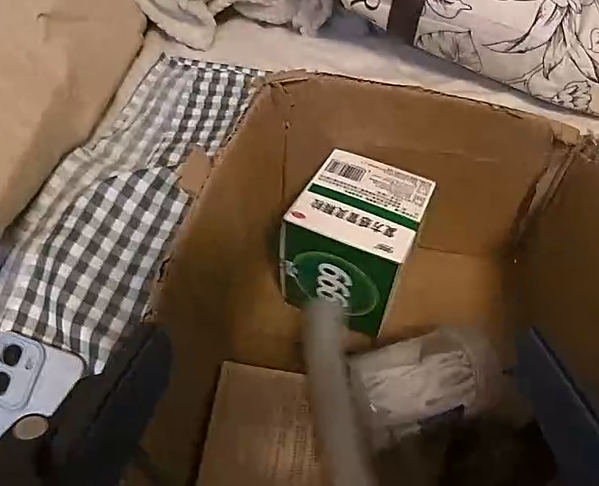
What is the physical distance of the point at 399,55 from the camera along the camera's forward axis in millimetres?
602

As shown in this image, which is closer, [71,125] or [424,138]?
[424,138]

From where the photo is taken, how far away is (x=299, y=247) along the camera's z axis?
29.4 cm

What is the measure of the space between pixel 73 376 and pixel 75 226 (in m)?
0.128

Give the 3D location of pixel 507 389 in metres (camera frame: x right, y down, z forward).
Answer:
(0.128, 0.096, 0.275)

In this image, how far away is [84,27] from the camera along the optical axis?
0.457 m

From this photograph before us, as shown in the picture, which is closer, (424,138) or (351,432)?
(351,432)

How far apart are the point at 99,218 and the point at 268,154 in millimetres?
171

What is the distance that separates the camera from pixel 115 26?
0.498 metres

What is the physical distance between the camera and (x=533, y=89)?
1.694 feet

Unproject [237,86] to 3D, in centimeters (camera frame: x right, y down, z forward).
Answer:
(-7.1, -17.4, 51.6)

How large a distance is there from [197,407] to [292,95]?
198 millimetres

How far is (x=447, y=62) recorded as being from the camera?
0.602 metres

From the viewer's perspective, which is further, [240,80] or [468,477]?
[240,80]

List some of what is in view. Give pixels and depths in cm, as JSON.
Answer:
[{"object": "phone", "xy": [20, 382], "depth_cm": 29.2}]

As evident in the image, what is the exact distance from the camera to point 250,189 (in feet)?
0.935

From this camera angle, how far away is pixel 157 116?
0.478 meters

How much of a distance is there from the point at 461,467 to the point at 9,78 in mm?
472
